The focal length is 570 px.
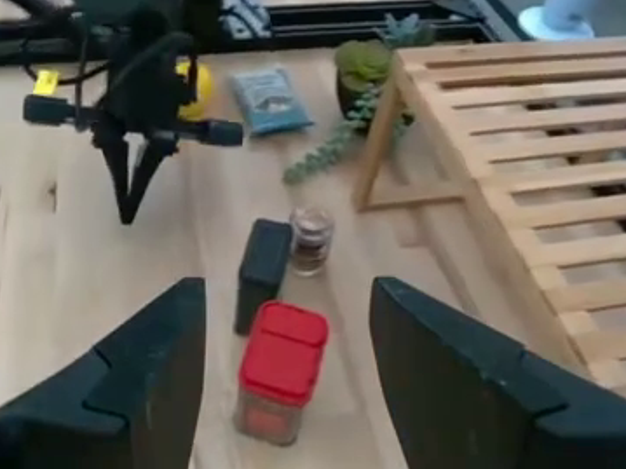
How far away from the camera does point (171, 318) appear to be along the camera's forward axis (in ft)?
0.269

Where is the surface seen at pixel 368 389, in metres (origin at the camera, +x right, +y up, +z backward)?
(0.040, -0.117, -0.440)

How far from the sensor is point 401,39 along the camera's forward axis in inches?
22.93

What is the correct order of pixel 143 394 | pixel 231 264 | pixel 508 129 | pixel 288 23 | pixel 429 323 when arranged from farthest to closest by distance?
pixel 288 23, pixel 231 264, pixel 508 129, pixel 429 323, pixel 143 394

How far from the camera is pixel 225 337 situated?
0.448 metres

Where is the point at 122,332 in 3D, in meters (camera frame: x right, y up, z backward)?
(-0.027, -0.014, -0.076)

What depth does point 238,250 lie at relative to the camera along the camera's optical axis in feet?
1.644

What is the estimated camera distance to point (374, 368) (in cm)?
45.2

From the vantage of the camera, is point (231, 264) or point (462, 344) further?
point (231, 264)

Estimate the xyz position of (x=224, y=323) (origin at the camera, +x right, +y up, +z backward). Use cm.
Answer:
(-7.3, -7.2, -45.5)

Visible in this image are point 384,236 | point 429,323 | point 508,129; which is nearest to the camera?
point 429,323

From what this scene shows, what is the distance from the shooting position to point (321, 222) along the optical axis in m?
0.461

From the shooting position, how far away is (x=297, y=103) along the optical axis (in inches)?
24.11

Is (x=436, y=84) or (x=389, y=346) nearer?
(x=389, y=346)

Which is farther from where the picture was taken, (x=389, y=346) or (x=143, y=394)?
(x=389, y=346)

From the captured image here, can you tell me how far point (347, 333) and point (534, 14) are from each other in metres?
2.274

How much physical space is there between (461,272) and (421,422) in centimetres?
45.0

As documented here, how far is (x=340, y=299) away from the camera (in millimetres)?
488

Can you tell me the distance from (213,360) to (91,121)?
0.697ft

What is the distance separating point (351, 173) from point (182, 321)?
1.673 ft

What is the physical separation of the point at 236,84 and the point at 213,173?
13.0 cm

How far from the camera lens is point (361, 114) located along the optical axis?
0.569 m

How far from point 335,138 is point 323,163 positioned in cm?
2.9
